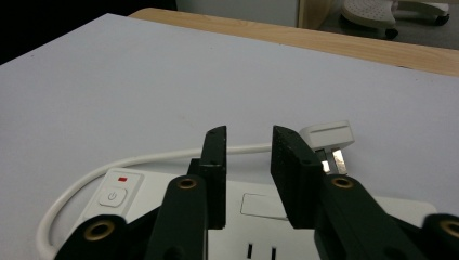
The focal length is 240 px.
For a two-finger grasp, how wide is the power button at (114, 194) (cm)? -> About 1.2 cm across.
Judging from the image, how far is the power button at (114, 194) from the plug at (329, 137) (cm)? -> My estimate is 15.3 cm.
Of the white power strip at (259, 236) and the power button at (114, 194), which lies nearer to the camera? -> The white power strip is closer.
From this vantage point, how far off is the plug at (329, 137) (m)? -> Approximately 0.163 m.
